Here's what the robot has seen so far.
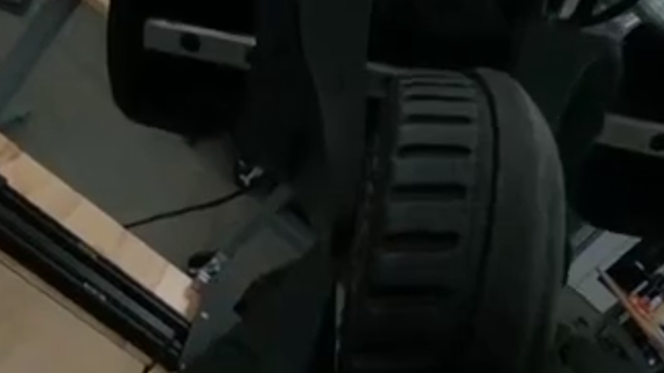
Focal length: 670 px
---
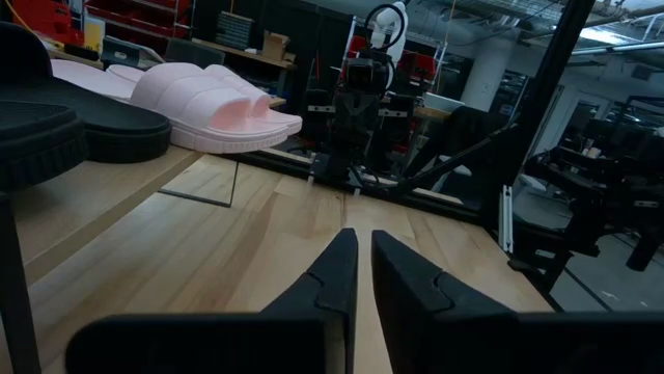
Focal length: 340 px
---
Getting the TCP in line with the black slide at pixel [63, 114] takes 145 mm left and 34 mm up.
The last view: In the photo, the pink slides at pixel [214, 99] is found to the left of the gripper.
